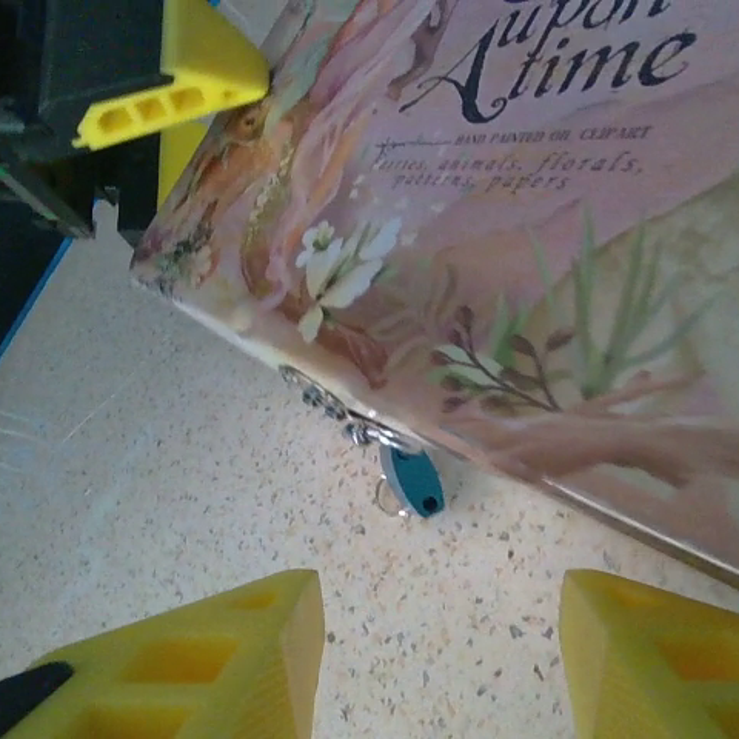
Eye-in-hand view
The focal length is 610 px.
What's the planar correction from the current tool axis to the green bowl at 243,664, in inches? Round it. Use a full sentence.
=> I don't see the green bowl anywhere in the frame.
Relative move from jaws to the pink illustrated tin at 584,231, in inches? Round it. Use a full sentence.
=> It needs 1 inch to the right, 2 inches up and 1 inch forward.
